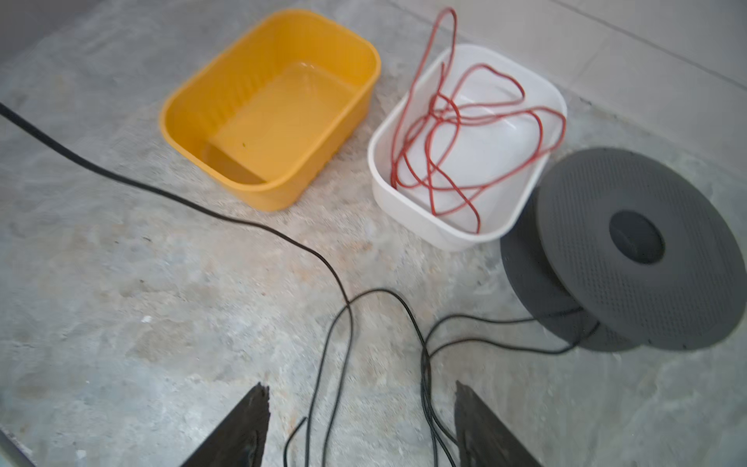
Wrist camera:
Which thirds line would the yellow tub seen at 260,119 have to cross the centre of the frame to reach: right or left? right
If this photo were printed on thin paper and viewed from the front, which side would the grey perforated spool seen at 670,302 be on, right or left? right
